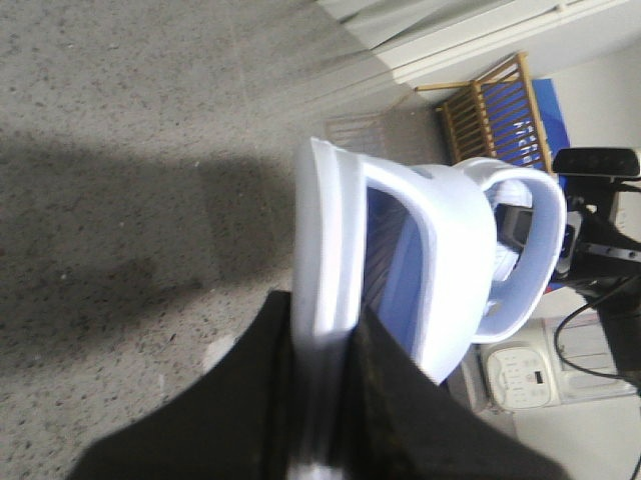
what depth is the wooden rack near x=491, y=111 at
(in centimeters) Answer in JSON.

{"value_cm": 138.3}

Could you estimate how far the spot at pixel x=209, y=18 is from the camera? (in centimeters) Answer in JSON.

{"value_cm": 44.5}

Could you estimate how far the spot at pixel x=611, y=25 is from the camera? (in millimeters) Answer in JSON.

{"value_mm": 1160}

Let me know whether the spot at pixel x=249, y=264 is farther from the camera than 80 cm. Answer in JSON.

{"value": false}

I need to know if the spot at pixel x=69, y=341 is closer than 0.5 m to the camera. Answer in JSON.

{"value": true}

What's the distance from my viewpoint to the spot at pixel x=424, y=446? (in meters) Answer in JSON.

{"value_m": 0.061}

